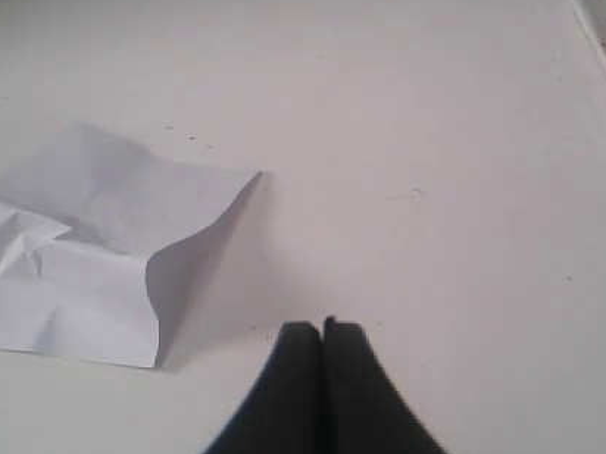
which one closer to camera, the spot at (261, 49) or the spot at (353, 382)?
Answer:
The spot at (353, 382) is closer to the camera.
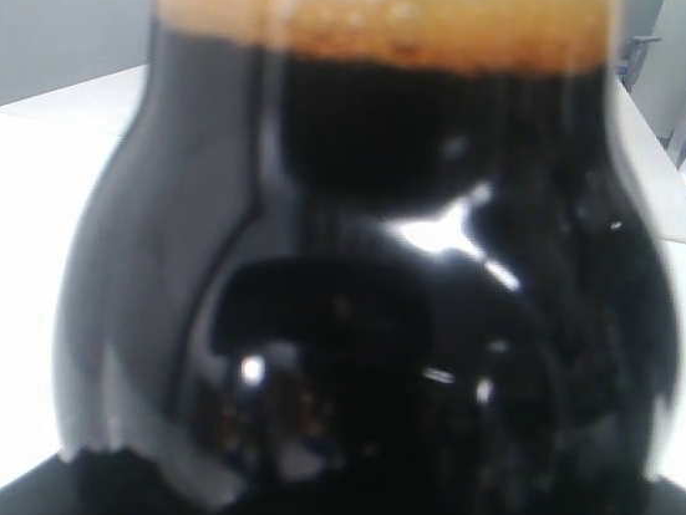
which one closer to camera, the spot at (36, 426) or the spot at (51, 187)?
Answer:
The spot at (36, 426) is closer to the camera.
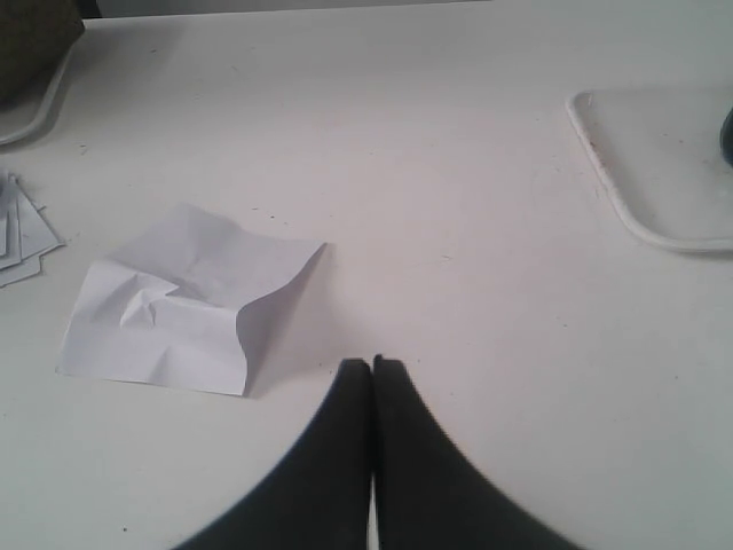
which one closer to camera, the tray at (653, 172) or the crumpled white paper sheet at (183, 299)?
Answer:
The crumpled white paper sheet is closer to the camera.
